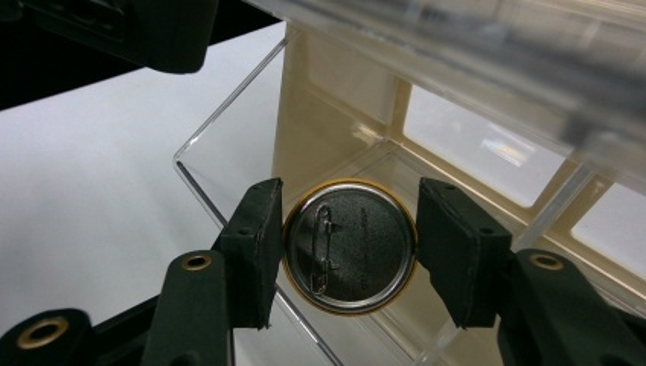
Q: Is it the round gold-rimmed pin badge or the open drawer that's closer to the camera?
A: round gold-rimmed pin badge
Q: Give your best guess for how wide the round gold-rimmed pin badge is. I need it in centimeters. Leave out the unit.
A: 3
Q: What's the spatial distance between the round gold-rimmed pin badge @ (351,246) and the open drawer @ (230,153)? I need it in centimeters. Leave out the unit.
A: 21
